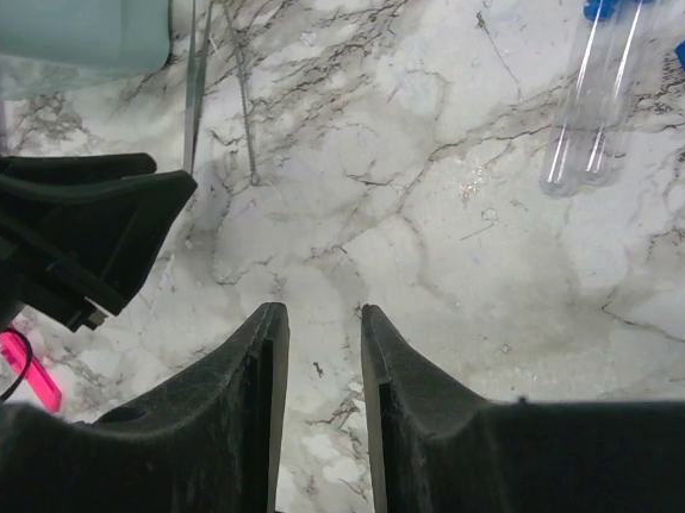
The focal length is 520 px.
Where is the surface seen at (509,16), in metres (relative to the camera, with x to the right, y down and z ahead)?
(0.070, -0.101, 0.214)

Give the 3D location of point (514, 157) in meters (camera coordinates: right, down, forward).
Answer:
(0.073, -0.042, 0.218)

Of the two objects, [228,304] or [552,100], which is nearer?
[552,100]

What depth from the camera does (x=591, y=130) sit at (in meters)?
0.198

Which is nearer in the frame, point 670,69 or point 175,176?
point 670,69

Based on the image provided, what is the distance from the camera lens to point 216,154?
1.085ft

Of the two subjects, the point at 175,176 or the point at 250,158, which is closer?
the point at 175,176

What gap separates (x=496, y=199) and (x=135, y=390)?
329mm

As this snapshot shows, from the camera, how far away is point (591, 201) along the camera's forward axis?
202 millimetres

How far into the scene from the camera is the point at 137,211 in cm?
26.5

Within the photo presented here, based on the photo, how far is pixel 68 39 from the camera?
0.925ft

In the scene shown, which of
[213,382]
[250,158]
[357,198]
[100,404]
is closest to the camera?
[213,382]

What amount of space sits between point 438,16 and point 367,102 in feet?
0.171

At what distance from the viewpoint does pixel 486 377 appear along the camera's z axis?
234 mm

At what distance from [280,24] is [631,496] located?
30.2 centimetres

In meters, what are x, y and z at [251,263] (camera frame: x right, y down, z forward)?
(-0.056, 0.004, 0.319)

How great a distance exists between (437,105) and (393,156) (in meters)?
0.032

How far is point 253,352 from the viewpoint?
0.339 feet

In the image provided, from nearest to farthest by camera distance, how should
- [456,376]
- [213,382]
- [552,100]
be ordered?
[213,382] → [552,100] → [456,376]

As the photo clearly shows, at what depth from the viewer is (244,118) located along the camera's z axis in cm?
31.1

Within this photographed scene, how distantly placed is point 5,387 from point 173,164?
404 mm

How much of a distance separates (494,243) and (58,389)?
0.455 metres

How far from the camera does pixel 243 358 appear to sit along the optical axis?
100mm
